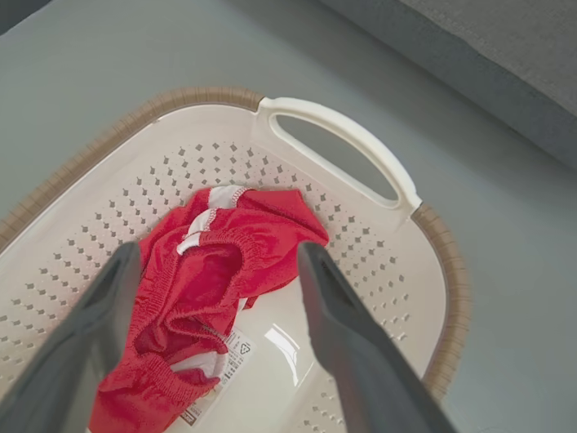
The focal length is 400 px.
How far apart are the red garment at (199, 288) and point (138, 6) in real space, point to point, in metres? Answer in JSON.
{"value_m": 0.356}
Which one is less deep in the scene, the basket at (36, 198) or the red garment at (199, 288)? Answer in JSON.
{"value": "basket"}
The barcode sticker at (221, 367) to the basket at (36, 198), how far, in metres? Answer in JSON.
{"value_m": 0.198}
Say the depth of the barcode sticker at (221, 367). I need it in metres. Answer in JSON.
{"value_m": 0.319}
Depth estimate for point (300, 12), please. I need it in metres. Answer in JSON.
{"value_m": 0.485}
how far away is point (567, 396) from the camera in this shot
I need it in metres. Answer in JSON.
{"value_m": 0.368}
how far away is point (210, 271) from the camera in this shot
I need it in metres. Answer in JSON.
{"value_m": 0.296}
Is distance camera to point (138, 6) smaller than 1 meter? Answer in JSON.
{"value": true}
